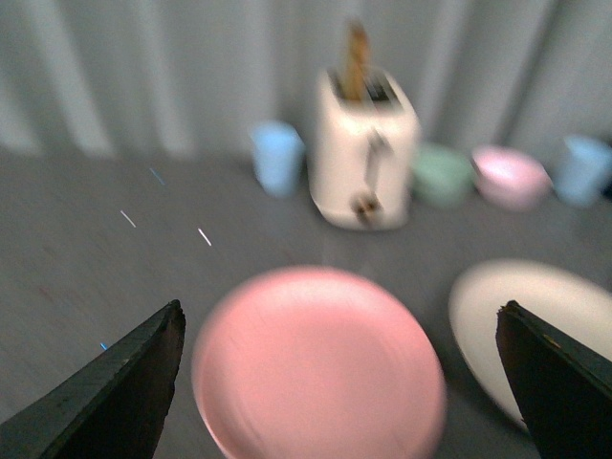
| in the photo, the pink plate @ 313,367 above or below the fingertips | below |
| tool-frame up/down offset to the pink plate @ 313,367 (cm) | 23 down |
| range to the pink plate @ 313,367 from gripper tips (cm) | 29 |
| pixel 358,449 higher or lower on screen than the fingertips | lower |
